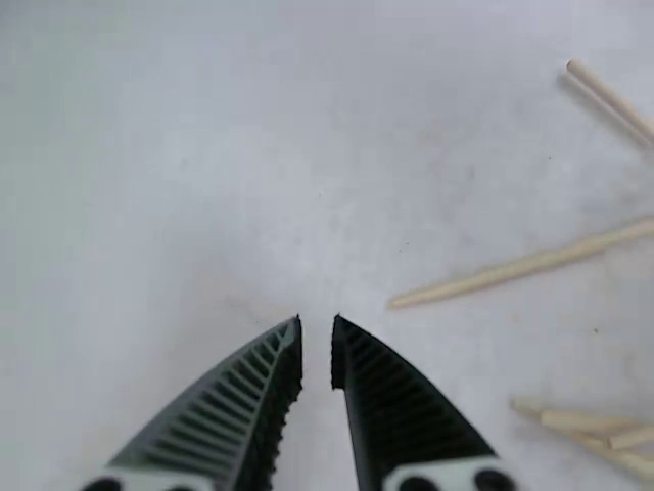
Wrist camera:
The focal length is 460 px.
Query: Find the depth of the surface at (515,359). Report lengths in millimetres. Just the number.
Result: 170
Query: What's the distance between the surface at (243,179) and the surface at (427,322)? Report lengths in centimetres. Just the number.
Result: 12.1
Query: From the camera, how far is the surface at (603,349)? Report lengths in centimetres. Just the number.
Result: 16.3
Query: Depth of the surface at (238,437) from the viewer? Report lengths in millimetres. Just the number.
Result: 86
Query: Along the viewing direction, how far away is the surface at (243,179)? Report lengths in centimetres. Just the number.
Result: 24.2
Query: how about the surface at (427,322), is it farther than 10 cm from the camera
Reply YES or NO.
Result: YES
